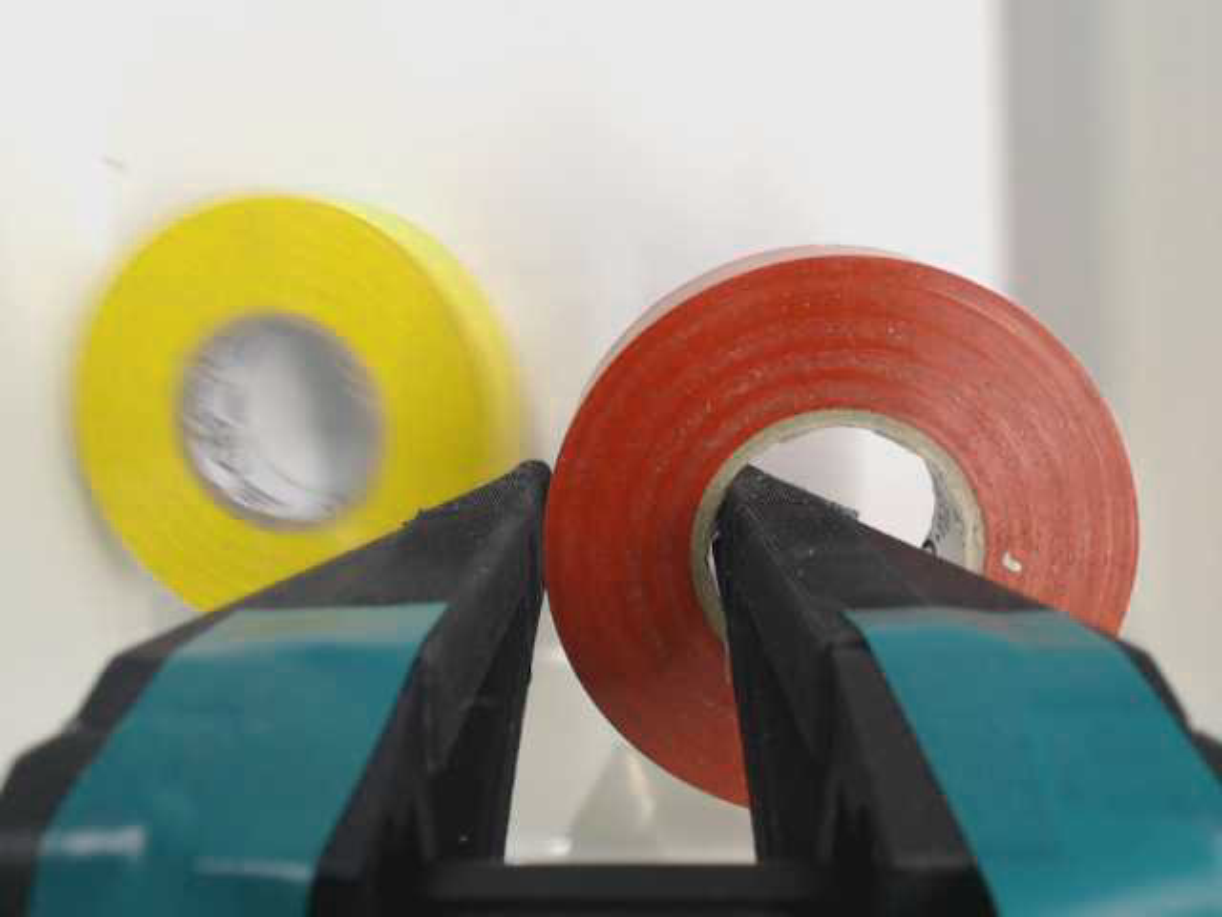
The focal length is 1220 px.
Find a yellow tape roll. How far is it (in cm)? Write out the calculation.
Location: (270, 390)
Edge pixels: (86, 475), (470, 283)
Size in the image = √((470 - 86)² + (475 - 283)²) = 429 px
Physical size ≈ 7.4 cm
Distance from the camera = focal length · physical size / size in the image = 1220 · 7.4 / 429 = 21.0 cm
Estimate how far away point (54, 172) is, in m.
0.218
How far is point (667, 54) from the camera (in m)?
0.201
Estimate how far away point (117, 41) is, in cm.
21.5
